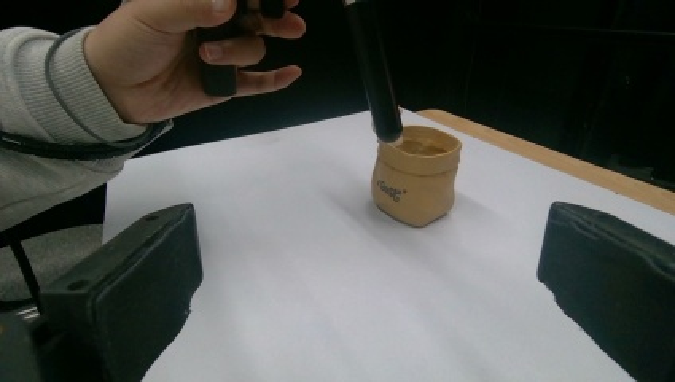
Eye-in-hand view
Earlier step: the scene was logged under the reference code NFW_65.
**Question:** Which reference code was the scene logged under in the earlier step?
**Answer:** The scene was logged under the reference code NFW_65.

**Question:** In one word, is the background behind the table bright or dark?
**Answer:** Dark

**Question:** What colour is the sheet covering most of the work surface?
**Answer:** The sheet covering most of the surface is white.

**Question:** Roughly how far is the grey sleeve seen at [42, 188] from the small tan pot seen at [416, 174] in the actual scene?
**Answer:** About 298 mm

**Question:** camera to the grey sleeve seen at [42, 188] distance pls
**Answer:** About 261 mm

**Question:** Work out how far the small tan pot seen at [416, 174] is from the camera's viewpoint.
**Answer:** About 308 mm

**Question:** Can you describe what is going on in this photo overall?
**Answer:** A small tan container shaped like a sack sits on a pale tabletop, with a dark rod-like object touching or just above its rim. A person's hand in a light sleeve reaches in from the upper left. Two dark gripper jaws frame the view on the left and right.

